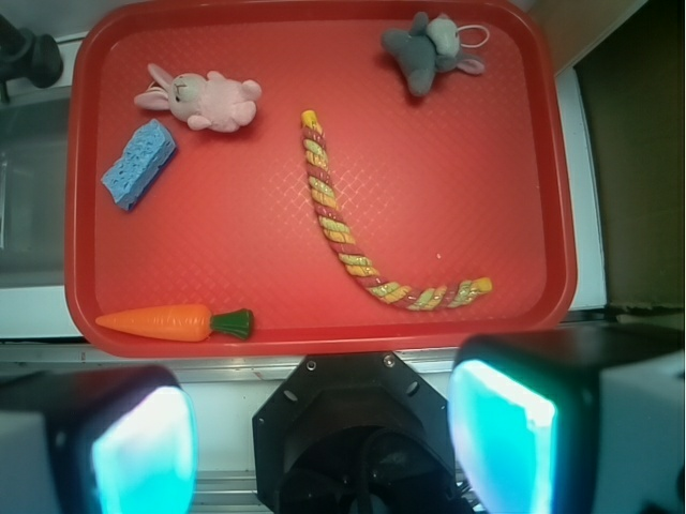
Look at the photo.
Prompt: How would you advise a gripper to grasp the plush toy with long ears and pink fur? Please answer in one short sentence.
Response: Close the gripper gently around its soft body.

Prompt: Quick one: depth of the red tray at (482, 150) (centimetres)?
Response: about 28.6 centimetres

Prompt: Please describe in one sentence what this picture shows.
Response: The picture shows a red tray, viewed from above a robotic gripper, holding two small plush toys, a blue sponge, an orange toy carrot and a twisted multicoloured rope-like item.

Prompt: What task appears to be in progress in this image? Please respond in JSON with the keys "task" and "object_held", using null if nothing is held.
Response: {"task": "apparently preparing to pick up or sort objects on a tray", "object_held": null}

